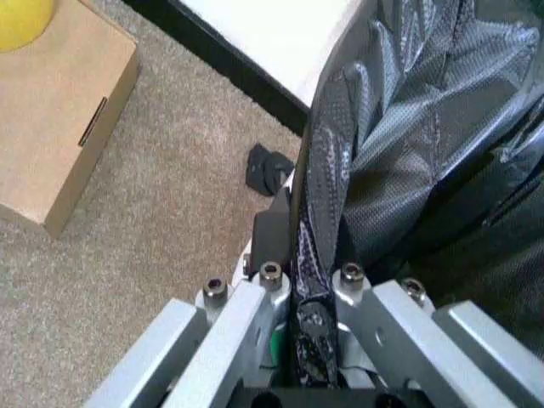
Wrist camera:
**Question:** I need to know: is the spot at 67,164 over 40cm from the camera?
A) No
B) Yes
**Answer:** A

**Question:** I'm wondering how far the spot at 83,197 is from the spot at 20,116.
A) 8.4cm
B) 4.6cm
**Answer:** A

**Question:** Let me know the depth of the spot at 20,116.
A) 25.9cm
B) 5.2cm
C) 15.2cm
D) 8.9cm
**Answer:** A

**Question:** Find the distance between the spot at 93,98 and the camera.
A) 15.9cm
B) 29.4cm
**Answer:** B

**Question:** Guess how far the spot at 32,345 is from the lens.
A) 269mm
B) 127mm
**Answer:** A

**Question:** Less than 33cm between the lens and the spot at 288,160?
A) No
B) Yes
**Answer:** A

